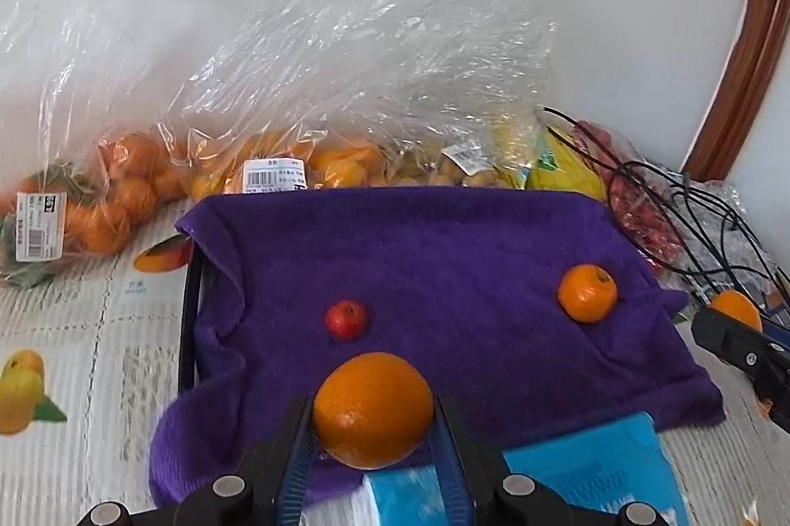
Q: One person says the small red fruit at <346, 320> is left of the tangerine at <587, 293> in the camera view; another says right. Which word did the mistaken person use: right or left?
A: Right.
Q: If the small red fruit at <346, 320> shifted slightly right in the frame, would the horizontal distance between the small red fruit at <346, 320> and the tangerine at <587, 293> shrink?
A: Yes.
